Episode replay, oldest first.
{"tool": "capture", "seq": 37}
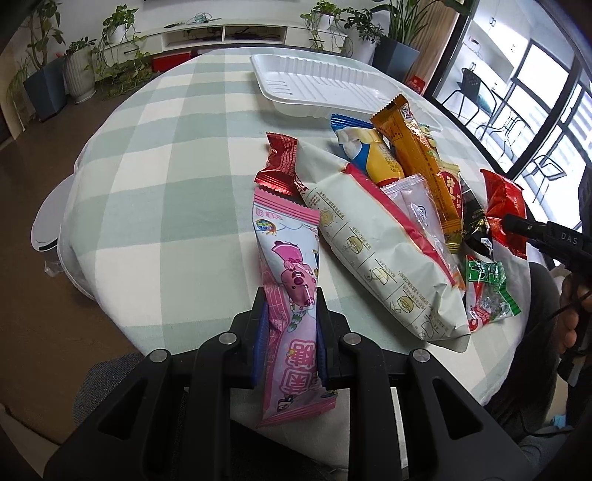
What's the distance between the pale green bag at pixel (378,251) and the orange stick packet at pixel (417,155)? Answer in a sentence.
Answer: I get 4.1 in.
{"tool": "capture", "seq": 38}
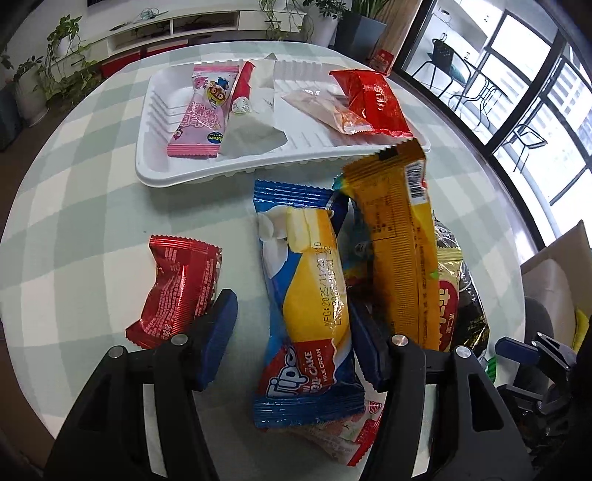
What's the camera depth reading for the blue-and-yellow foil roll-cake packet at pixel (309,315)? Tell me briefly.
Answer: Roughly 3.8 in.
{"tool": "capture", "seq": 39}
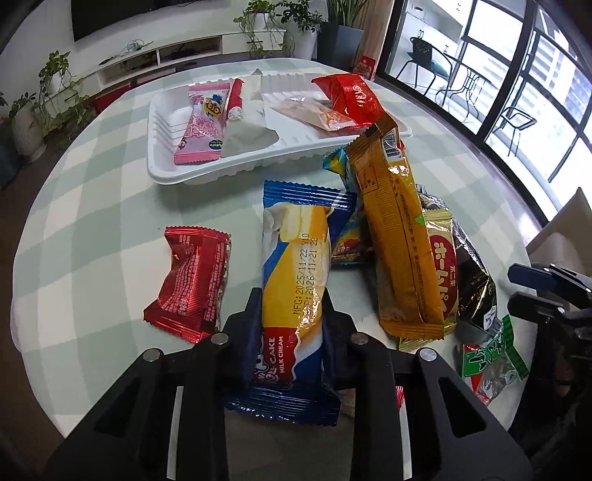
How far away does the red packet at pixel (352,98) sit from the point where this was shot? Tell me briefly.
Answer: Estimated at 10.1 in.
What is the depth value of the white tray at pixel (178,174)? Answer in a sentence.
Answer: I'd say 6.0 in.
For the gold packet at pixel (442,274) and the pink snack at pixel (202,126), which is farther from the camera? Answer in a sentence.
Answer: The pink snack is further away.
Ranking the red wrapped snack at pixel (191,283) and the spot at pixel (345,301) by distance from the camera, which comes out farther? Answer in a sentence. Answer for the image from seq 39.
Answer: I think the spot at pixel (345,301).
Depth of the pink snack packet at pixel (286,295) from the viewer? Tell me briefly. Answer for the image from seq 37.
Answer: 4.0 in from the camera.
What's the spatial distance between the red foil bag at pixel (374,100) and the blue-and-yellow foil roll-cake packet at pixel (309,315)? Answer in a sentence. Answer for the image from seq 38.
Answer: It's about 10.2 in.
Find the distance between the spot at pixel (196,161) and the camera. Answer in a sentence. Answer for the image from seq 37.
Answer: The spot at pixel (196,161) sits about 7.9 in away.
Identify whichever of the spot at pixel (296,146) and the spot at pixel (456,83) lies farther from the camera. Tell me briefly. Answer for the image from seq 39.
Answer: The spot at pixel (456,83), I'd say.
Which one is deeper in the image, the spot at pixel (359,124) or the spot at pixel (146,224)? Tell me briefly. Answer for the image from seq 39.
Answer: the spot at pixel (359,124)
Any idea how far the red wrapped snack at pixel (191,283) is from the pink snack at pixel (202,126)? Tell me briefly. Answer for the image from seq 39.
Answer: ~6.5 in
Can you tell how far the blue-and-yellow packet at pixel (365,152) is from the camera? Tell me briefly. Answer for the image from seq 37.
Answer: Close to 7.9 in.
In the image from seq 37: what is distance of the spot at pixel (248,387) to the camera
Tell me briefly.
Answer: 2.5 in or so.
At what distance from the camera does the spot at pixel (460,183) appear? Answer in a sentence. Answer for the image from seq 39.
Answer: It's 10.2 in away.
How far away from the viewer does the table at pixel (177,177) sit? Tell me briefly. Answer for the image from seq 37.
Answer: Depth: 7.4 in.
